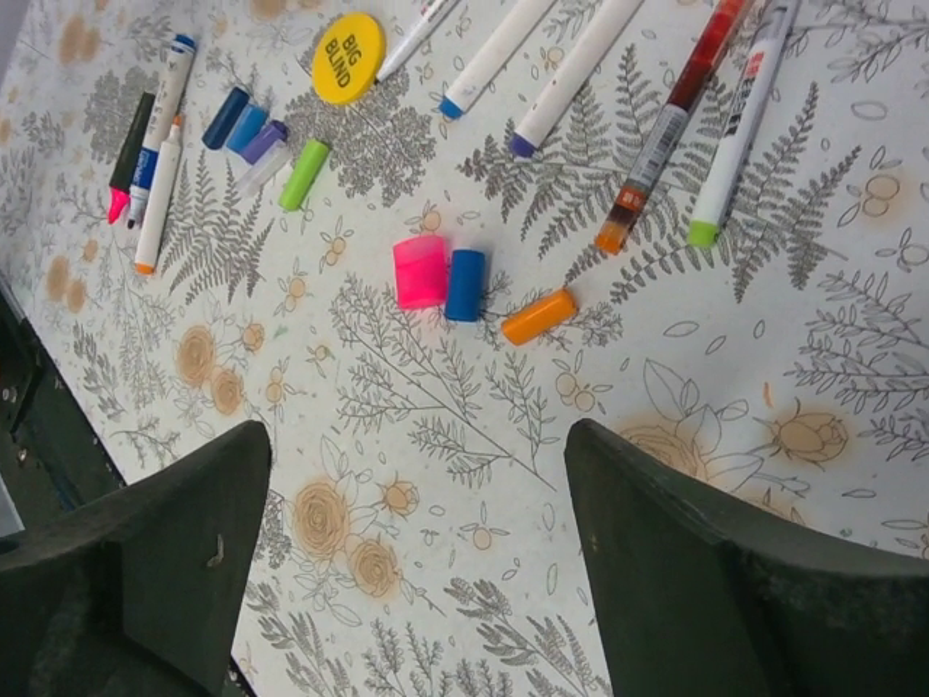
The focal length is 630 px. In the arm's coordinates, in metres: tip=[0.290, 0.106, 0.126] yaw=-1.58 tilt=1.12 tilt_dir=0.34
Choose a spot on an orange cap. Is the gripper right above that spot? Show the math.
Orange cap: at (552, 311)
Going straight down, the gripper lands at: (599, 435)
Offset right in the image ≈ -0.014 m
Offset up in the image ≈ 0.050 m
Image right, in the arm's axes = (cos(yaw), sin(yaw)) = (cos(-1.58), sin(-1.58)) = (-0.009, -1.000)
Image up, in the arm's axes = (-sin(yaw), cos(yaw)) = (1.000, -0.009)
Move = offset right × image right + offset up × image up = -0.014 × (-0.009, -1.000) + 0.050 × (1.000, -0.009) = (0.050, 0.014) m
Goal = tip + move = (0.290, 0.106) + (0.050, 0.014) = (0.340, 0.120) m
Distance to move = √(0.050² + 0.014²) = 0.052 m
Lined up (within 0.02 m)? 0.052 ≥ 0.02, so no
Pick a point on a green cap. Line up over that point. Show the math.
Green cap: at (312, 156)
Going straight down, the gripper lands at: (599, 435)
Offset right in the image ≈ -0.150 m
Offset up in the image ≈ 0.154 m
Image right, in the arm's axes = (cos(yaw), sin(yaw)) = (cos(-1.58), sin(-1.58)) = (-0.009, -1.000)
Image up, in the arm's axes = (-sin(yaw), cos(yaw)) = (1.000, -0.009)
Move = offset right × image right + offset up × image up = -0.150 × (-0.009, -1.000) + 0.154 × (1.000, -0.009) = (0.155, 0.149) m
Goal = tip + move = (0.290, 0.106) + (0.155, 0.149) = (0.445, 0.255) m
Distance to move = √(0.155² + 0.149²) = 0.215 m
Lined up before the move (within 0.02 m)? 0.215 ≥ 0.02, so no
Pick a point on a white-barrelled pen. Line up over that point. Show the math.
White-barrelled pen: at (457, 105)
Going straight down, the gripper lands at: (599, 435)
Offset right in the image ≈ -0.057 m
Offset up in the image ≈ 0.153 m
Image right, in the arm's axes = (cos(yaw), sin(yaw)) = (cos(-1.58), sin(-1.58)) = (-0.009, -1.000)
Image up, in the arm's axes = (-sin(yaw), cos(yaw)) = (1.000, -0.009)
Move = offset right × image right + offset up × image up = -0.057 × (-0.009, -1.000) + 0.153 × (1.000, -0.009) = (0.154, 0.056) m
Goal = tip + move = (0.290, 0.106) + (0.154, 0.056) = (0.444, 0.162) m
Distance to move = √(0.154² + 0.056²) = 0.164 m
Lined up before the move (within 0.02 m)? 0.164 ≥ 0.02, so no
